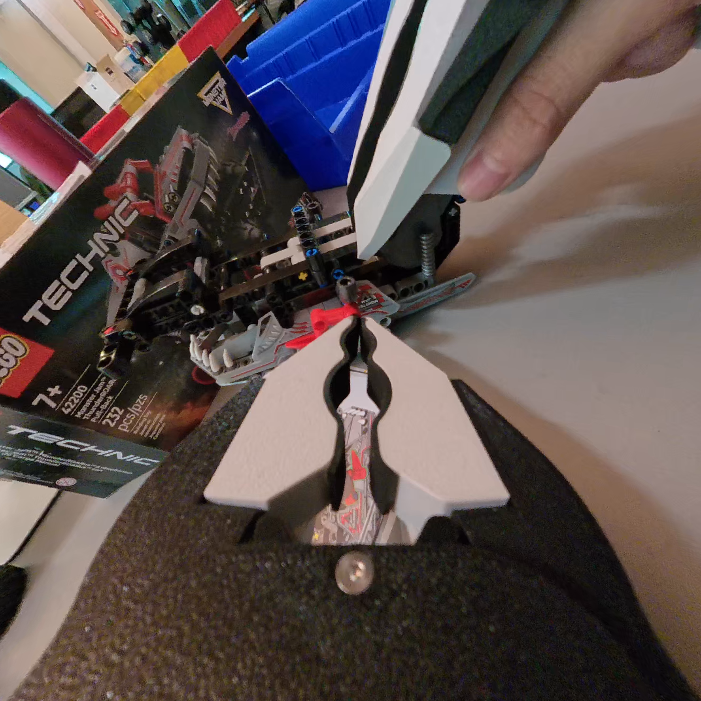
Query: Figure out whether point (4, 600) or point (659, 103) is nearer the camera.
A) point (4, 600) B) point (659, 103)
Result: B) point (659, 103)
Query: Give the depth of point (418, 333) relative to the camera.
A) 78.9 cm B) 38.8 cm C) 19.1 cm D) 9.4 cm
Result: C) 19.1 cm
Query: Which of point (345, 291) or point (121, 517) is the shorter distance from the camera?
A) point (345, 291) B) point (121, 517)
Result: B) point (121, 517)
Query: Depth reading at point (694, 401)?
A) 11.2 cm B) 5.8 cm C) 21.6 cm D) 3.0 cm
Result: A) 11.2 cm
Query: How far does point (282, 321) lie from the point of view of this shot?
A) 29.5 cm B) 15.8 cm
Result: B) 15.8 cm
